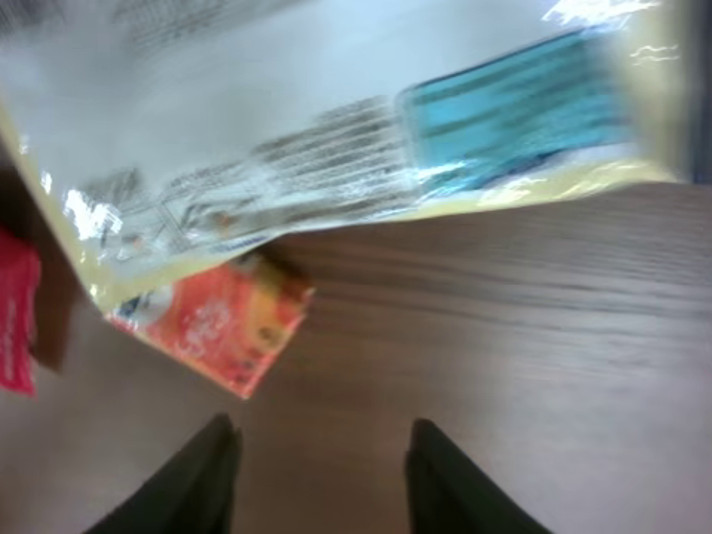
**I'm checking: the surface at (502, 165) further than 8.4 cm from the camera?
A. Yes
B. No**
A. Yes

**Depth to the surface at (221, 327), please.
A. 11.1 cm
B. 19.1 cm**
B. 19.1 cm

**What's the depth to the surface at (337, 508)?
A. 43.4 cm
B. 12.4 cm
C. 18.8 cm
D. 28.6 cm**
D. 28.6 cm

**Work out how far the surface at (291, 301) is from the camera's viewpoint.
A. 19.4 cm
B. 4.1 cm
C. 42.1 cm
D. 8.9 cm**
A. 19.4 cm

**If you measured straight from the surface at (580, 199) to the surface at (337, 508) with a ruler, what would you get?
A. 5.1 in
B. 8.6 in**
B. 8.6 in

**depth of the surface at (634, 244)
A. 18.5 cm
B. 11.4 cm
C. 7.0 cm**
A. 18.5 cm

